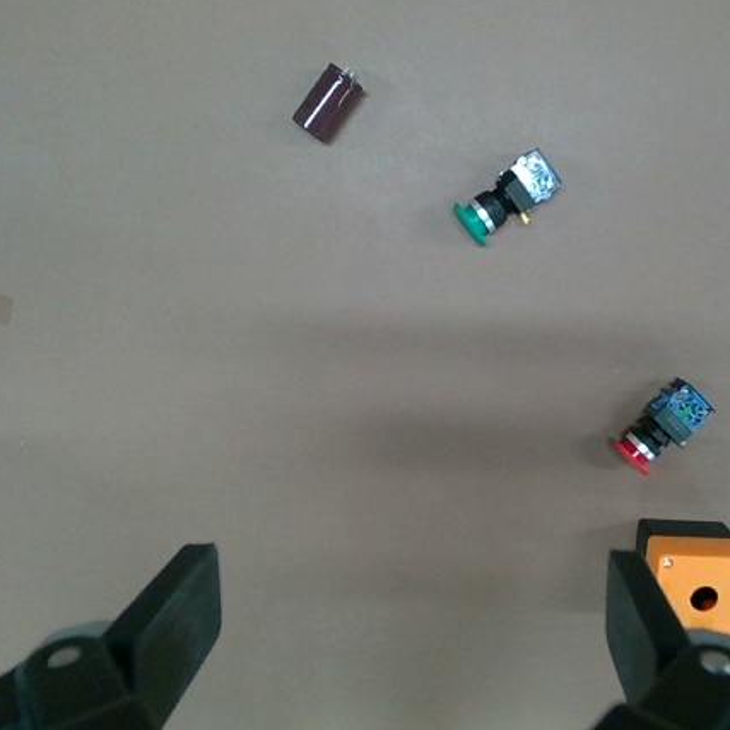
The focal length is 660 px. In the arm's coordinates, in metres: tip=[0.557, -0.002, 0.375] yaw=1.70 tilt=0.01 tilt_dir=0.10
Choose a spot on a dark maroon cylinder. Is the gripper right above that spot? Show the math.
Dark maroon cylinder: at (334, 96)
Spot straight below the gripper: (444, 336)
Offset right in the image ≈ -0.078 m
Offset up in the image ≈ 0.184 m
Image right, in the arm's axes = (cos(yaw), sin(yaw)) = (cos(1.70), sin(1.70)) = (-0.129, 0.992)
Image up, in the arm's axes = (-sin(yaw), cos(yaw)) = (-0.992, -0.129)
Move = offset right · image right + offset up · image up = -0.078 · (-0.129, 0.992) + 0.184 · (-0.992, -0.129) = (-0.172, -0.101) m
Goal = tip + move = (0.557, -0.002) + (-0.172, -0.101) = (0.385, -0.103) m
Length of the move = √((-0.172)² + (-0.101)²) = 0.199 m
Lined up (within 0.02 m)? 0.199 ≥ 0.02, so no
